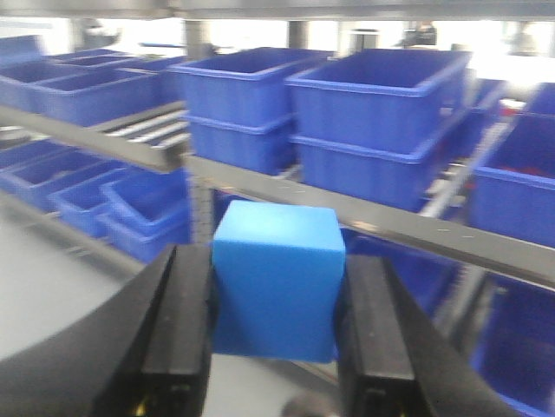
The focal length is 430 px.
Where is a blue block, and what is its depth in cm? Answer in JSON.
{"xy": [278, 255], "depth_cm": 10.3}
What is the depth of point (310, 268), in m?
0.104
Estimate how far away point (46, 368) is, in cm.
6.1
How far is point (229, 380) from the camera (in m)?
1.825
